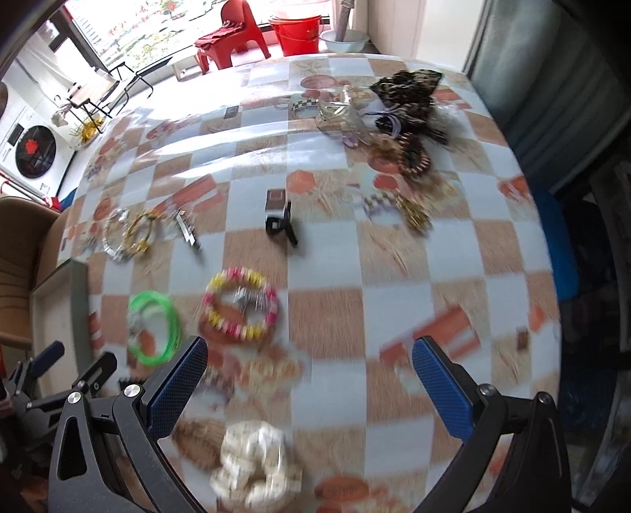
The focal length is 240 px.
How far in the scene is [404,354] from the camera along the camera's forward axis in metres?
0.195

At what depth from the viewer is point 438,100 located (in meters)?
0.260

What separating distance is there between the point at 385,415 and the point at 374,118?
0.329 metres

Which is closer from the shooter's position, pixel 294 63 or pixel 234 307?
pixel 234 307

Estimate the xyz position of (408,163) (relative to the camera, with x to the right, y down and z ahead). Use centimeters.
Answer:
(10.8, -11.5, 23.0)

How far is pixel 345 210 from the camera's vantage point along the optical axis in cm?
23.4

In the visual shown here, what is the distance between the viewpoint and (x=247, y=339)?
0.212 metres

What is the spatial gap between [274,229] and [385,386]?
0.178m

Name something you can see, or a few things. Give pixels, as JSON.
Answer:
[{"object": "green bangle", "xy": [155, 328]}, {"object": "white bead bracelet", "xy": [254, 465]}]

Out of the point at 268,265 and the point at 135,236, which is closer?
the point at 268,265

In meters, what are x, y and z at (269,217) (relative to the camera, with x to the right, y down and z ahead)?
(-0.037, -0.049, 0.224)

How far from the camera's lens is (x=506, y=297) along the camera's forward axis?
0.194 meters

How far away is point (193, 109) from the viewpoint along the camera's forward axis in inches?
11.81

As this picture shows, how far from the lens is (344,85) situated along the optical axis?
277mm

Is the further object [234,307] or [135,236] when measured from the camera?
[135,236]

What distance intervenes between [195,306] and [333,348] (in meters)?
0.141

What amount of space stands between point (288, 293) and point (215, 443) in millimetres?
175

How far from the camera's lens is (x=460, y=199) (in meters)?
0.225
